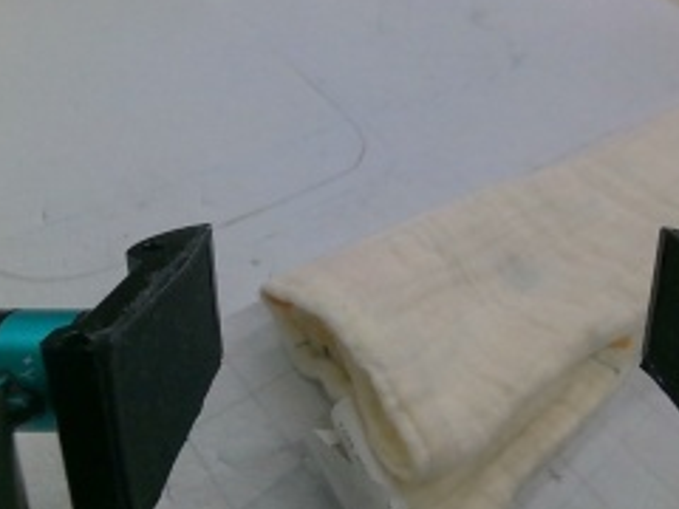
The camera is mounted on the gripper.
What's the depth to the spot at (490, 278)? 18.9 cm
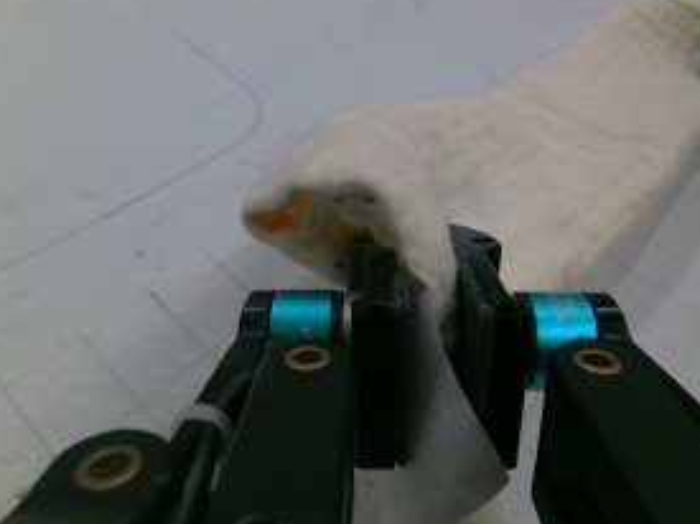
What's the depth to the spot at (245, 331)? 8.3 cm
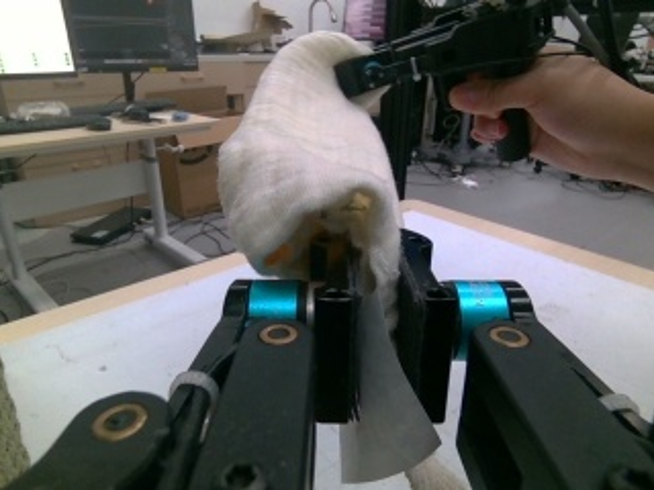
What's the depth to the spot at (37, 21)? 143.9 cm
